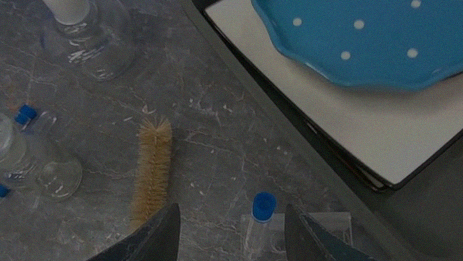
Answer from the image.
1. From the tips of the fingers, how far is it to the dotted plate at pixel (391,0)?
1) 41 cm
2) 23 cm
2
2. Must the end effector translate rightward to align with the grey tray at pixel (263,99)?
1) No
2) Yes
2
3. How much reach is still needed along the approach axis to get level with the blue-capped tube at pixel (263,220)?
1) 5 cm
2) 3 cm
2
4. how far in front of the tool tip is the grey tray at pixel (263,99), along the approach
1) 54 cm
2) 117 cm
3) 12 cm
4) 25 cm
3
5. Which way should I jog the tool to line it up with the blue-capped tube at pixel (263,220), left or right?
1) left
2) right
2
